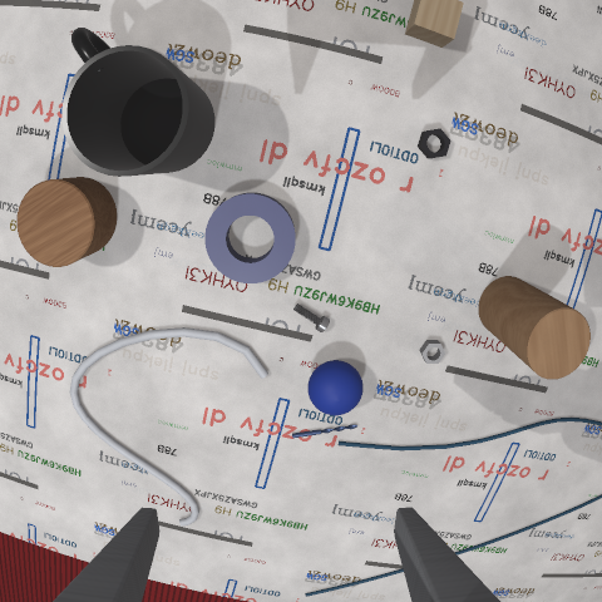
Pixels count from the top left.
Question: Do I correct left or right to get aligned with the cylinder at (534,326)?
Answer: Looks like right.

Question: By how much, and which way, is the mug off to the side of the gripper?
Answer: Estimate: 0.099 metres left.

Question: Forward distance along the gripper's axis, fingertips to the roll of tape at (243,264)?
Answer: 0.236 metres ahead.

Question: how far to the drill bit from the fingertips
Answer: 0.279 metres.

Question: Between the ball and the nut at (437,355), which lies closer to the gripper fingers?
Answer: Closer one's the ball.

